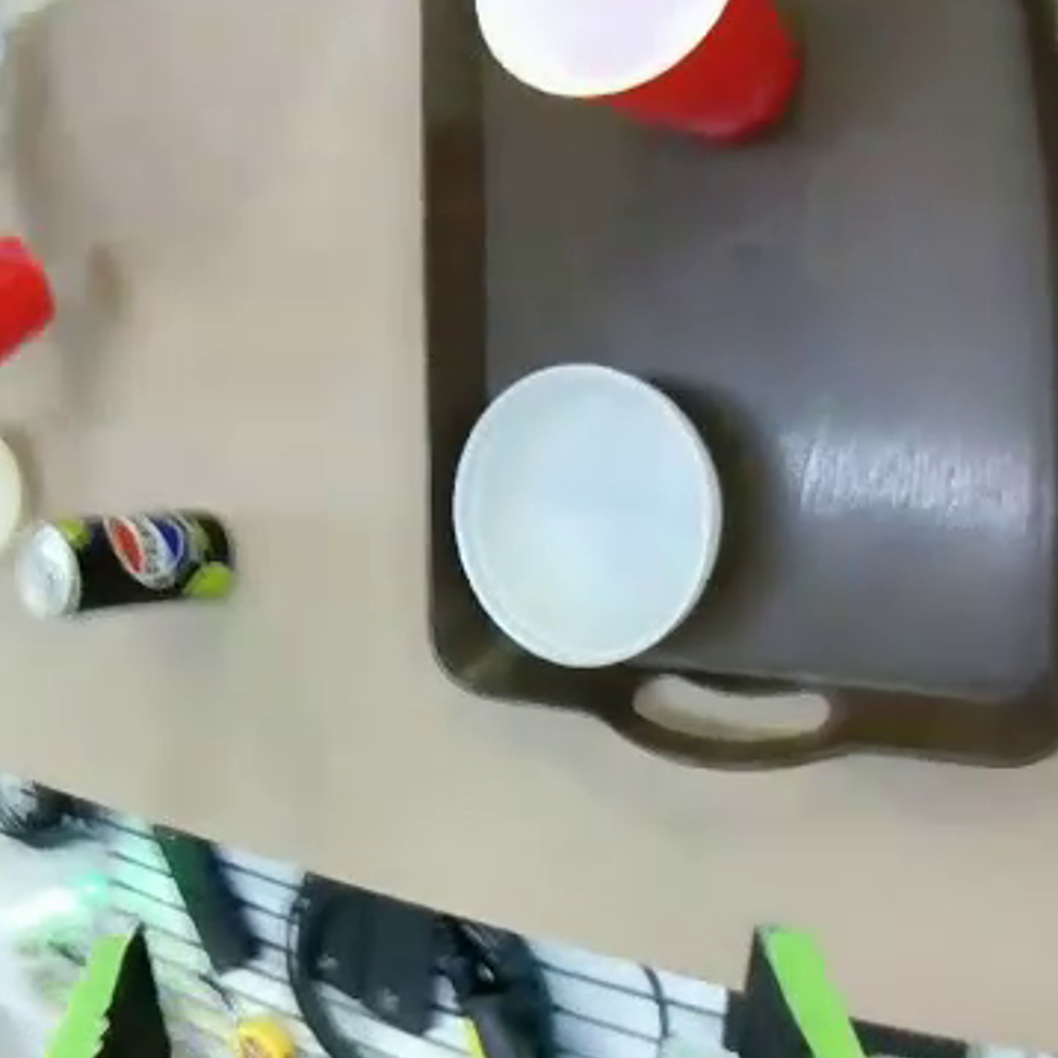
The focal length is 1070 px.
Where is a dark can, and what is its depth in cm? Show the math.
Location: (131, 560)
Edges: (119, 516), (129, 604)
Apparent size = √((129 - 119)² + (604 - 516)²) = 89 px
True size ≈ 4.7 cm
Distance = focal length · true size / apparent size = 1070 · 4.7 / 89 = 56.5 cm
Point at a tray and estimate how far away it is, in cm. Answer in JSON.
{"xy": [852, 288], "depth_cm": 37.9}
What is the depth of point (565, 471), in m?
0.449
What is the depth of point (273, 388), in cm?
57.0
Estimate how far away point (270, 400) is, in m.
0.573
